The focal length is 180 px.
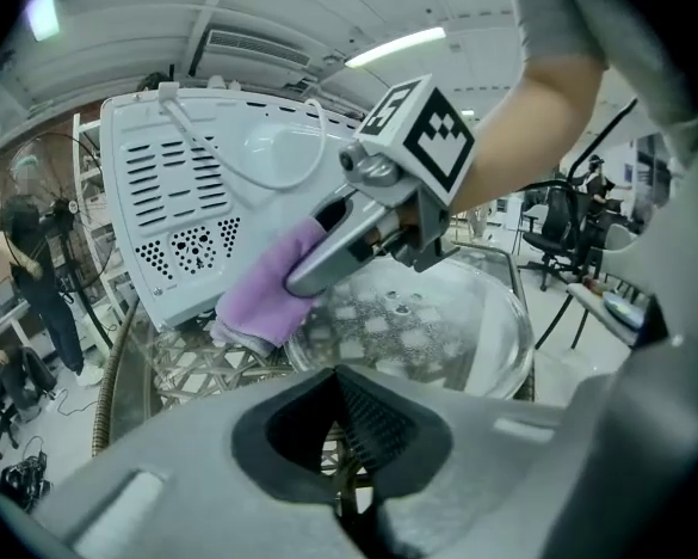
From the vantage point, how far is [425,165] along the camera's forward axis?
0.321ft

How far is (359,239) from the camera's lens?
127 mm

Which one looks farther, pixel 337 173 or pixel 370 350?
pixel 337 173

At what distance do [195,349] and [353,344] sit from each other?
0.18 m

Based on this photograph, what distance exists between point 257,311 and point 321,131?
0.786 ft

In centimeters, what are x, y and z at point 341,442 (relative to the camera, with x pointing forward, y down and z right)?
(10.6, 12.1, -0.3)

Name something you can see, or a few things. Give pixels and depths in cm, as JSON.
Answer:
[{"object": "cloth", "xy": [269, 294], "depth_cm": 13.9}, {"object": "plate", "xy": [432, 327], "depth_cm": 17.1}]

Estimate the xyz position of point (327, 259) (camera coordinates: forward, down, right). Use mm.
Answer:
(132, -15, -16)

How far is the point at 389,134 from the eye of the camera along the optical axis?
9.0cm

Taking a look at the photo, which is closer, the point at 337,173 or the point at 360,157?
the point at 360,157

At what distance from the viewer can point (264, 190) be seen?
0.576ft

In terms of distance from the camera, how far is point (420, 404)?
0.06 metres

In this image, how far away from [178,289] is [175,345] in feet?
0.25

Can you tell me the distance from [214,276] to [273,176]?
12.9cm

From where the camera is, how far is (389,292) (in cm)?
23.2

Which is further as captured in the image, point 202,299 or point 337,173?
point 337,173

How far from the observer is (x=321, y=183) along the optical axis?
8.56 inches

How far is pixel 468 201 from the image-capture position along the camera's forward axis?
0.459ft
